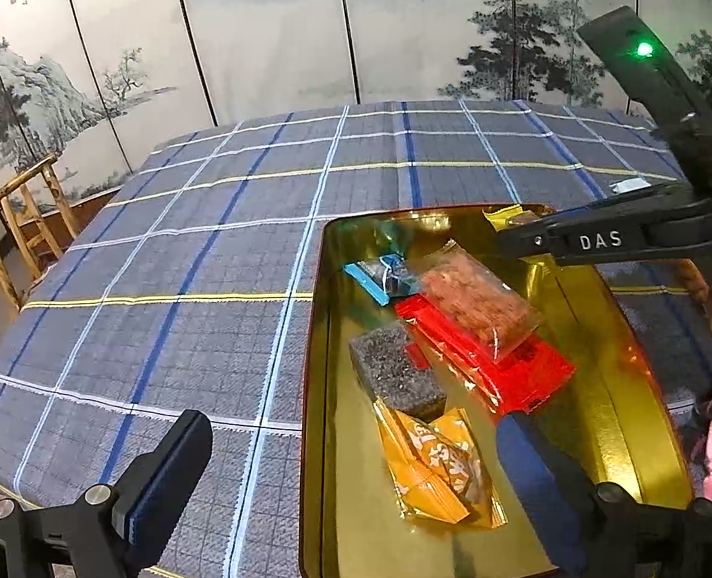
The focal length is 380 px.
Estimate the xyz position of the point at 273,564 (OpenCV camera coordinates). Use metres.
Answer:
(-0.042, 0.139, 0.152)

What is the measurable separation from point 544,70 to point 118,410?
1323 millimetres

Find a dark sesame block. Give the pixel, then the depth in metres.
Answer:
(398,370), 0.200 metres

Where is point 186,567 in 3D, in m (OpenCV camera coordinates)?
(-0.093, 0.150, 0.150)

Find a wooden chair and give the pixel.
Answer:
(23, 217)

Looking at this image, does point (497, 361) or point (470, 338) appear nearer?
point (497, 361)

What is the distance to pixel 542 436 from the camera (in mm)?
87

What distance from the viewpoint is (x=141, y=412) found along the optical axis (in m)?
0.228

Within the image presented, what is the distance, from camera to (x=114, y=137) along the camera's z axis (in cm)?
123.9

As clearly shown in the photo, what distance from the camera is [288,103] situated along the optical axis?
113.5cm

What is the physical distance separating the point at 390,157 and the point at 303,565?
441 mm

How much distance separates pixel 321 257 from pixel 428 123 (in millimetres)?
403

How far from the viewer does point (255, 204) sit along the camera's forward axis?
0.412 m

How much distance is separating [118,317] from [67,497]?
0.175 metres

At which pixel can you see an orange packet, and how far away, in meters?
[436, 466], 0.149 meters

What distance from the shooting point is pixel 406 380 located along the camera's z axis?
0.195m

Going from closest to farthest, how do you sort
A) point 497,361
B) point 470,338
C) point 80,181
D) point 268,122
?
point 497,361 < point 470,338 < point 268,122 < point 80,181

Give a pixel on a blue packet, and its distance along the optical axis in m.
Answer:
(376, 275), 0.263 m

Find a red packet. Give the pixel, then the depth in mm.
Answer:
(487, 365), 207 mm

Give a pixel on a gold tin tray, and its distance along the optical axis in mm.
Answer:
(623, 396), 175 mm

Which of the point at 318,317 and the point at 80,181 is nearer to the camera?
the point at 318,317

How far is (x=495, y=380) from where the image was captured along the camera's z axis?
20.0 cm

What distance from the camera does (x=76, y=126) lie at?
1182 mm
